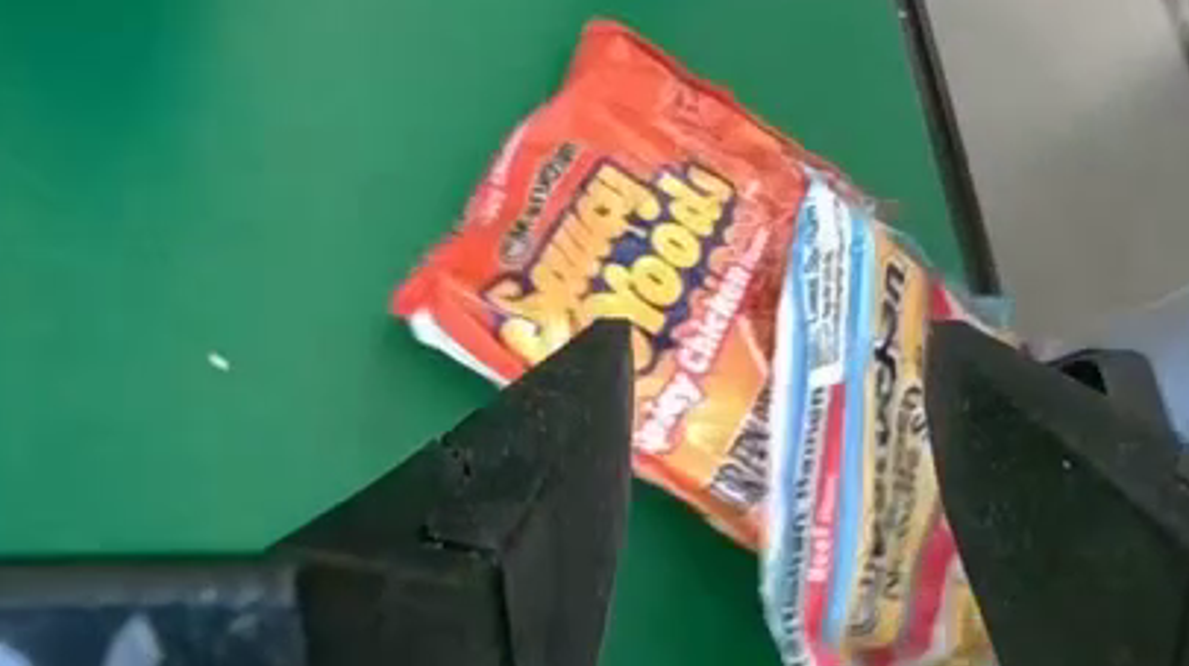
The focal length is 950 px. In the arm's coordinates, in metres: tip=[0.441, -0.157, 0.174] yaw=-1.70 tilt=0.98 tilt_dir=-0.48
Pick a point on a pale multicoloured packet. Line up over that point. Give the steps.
Pale multicoloured packet: pixel (855, 465)
Where the gripper would land: (435, 582)
Gap right in the picture ≈ 0.077 m
Gap up in the picture ≈ 0.020 m
Picture right, in the arm's axes = (cos(yaw), sin(yaw)) = (cos(-1.70), sin(-1.70)) = (-0.129, -0.992)
Picture up, in the arm's axes = (-sin(yaw), cos(yaw)) = (0.992, -0.129)
Move = gap right × picture right + gap up × picture up = 0.077 × (-0.129, -0.992) + 0.020 × (0.992, -0.129) = (0.010, -0.079) m
Target = tip + move = (0.441, -0.157) + (0.010, -0.079) = (0.451, -0.236) m
Distance to move = √(0.010² + (-0.079)²) = 0.080 m
Lined up before moving (within 0.02 m)? 0.080 ≥ 0.02, so no
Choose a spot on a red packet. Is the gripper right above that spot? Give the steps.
Red packet: pixel (591, 262)
Where the gripper would land: (435, 582)
Gap right in the picture ≈ 0.022 m
Gap up in the picture ≈ 0.078 m
Picture right, in the arm's axes = (cos(yaw), sin(yaw)) = (cos(-1.70), sin(-1.70)) = (-0.129, -0.992)
Picture up, in the arm's axes = (-sin(yaw), cos(yaw)) = (0.992, -0.129)
Move = gap right × picture right + gap up × picture up = 0.022 × (-0.129, -0.992) + 0.078 × (0.992, -0.129) = (0.075, -0.032) m
Target = tip + move = (0.441, -0.157) + (0.075, -0.032) = (0.516, -0.189) m
Distance to move = √(0.075² + (-0.032)²) = 0.082 m
Lined up (within 0.02 m)? 0.082 ≥ 0.02, so no
